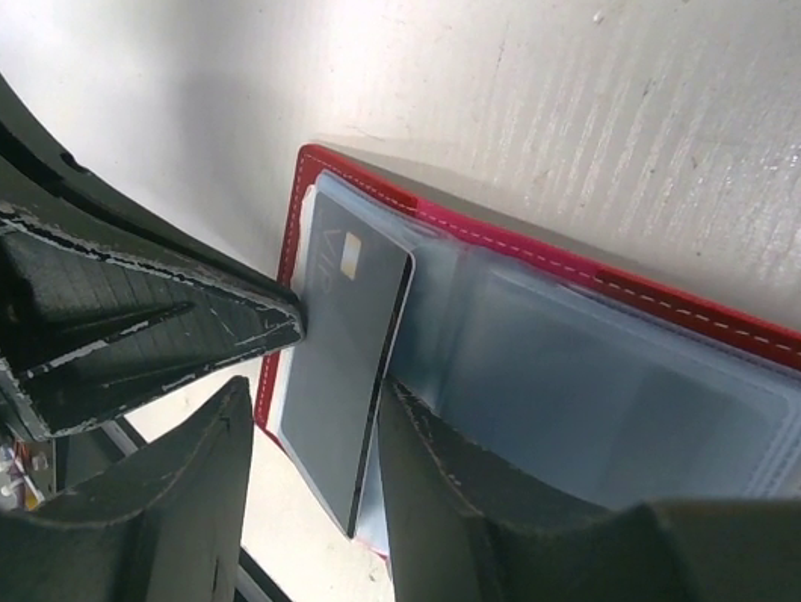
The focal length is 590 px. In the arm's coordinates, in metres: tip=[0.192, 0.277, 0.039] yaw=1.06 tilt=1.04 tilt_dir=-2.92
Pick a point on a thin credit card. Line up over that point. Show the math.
Thin credit card: pixel (357, 269)
Spot straight below the gripper: (362, 376)
Offset right in the picture ≈ -0.002 m
Offset up in the picture ≈ 0.029 m
Picture right, in the arm's axes = (cos(yaw), sin(yaw)) = (cos(1.06), sin(1.06)) = (0.489, 0.872)
Picture up, in the arm's axes = (-sin(yaw), cos(yaw)) = (-0.872, 0.489)
Move = offset right × picture right + offset up × picture up = -0.002 × (0.489, 0.872) + 0.029 × (-0.872, 0.489) = (-0.026, 0.012) m
Target = tip + move = (0.192, 0.277) + (-0.026, 0.012) = (0.166, 0.289) m
Distance to move = √((-0.026)² + 0.012²) = 0.029 m
Lined up to begin with (within 0.02 m)? 0.029 ≥ 0.02, so no
